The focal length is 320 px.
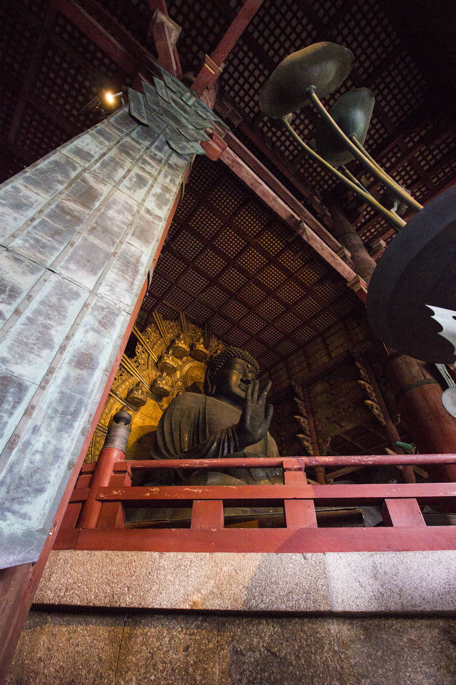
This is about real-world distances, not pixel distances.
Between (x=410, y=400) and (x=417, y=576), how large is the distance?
2841 mm

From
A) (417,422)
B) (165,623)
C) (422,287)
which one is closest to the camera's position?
(422,287)

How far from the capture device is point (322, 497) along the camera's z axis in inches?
76.0

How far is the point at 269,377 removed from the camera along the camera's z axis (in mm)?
7309

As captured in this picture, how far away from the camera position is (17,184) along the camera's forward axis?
5.65 ft

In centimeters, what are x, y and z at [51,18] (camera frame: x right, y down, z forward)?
(-210, -384, 381)

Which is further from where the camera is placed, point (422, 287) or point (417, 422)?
point (417, 422)

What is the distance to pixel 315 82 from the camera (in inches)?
66.2

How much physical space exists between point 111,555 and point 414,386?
3.84m

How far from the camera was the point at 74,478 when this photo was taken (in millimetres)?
1247

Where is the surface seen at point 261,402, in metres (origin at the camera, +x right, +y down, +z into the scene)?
(0.44, 0.78, 4.18)

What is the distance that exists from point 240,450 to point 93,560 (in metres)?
2.01

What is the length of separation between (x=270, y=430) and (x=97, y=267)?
221 inches

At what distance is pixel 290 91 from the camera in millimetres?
1732

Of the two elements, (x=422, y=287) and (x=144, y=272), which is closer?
(x=422, y=287)

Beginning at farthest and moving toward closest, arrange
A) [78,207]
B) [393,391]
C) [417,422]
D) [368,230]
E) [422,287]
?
[368,230], [393,391], [417,422], [78,207], [422,287]

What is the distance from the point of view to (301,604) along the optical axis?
1.49 meters

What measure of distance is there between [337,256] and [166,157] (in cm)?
304

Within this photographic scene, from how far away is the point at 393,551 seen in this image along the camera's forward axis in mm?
1665

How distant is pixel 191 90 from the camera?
375 cm

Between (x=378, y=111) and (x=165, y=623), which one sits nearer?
(x=165, y=623)

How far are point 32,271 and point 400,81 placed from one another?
641 centimetres

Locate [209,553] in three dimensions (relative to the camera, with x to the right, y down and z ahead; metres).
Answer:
(-0.10, 1.12, 1.71)
